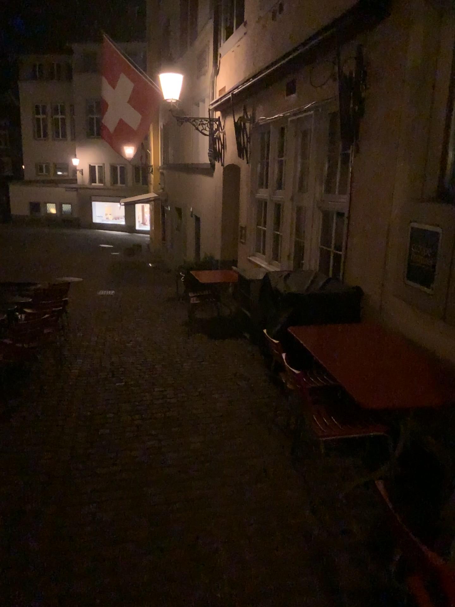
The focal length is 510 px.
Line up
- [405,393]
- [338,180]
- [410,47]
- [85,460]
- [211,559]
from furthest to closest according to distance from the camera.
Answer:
[338,180] > [410,47] > [85,460] > [405,393] > [211,559]

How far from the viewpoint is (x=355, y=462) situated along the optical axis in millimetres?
3275

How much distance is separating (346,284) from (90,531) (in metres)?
3.21

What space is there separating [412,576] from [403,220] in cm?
273

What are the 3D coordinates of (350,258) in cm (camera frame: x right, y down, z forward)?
(117, -36, 477)

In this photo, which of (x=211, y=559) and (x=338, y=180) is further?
(x=338, y=180)

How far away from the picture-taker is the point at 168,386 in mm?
4824

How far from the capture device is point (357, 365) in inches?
120

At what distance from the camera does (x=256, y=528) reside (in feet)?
8.44

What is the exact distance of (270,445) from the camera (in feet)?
11.7

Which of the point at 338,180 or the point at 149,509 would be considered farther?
the point at 338,180

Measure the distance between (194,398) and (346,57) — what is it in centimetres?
335

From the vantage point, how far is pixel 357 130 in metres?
4.46

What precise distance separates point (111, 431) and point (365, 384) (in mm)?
1994

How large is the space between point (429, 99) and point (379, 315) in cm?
171

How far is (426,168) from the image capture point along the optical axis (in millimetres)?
3461

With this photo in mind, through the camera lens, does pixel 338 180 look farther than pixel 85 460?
Yes

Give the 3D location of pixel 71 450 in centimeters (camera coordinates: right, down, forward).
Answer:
(-108, 106, 349)

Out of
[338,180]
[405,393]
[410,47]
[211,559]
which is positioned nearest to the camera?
[211,559]

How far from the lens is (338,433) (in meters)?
2.72

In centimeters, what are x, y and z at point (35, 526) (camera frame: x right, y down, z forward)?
(-100, 120, 264)

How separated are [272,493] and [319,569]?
662 mm

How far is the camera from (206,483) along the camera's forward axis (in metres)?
3.03
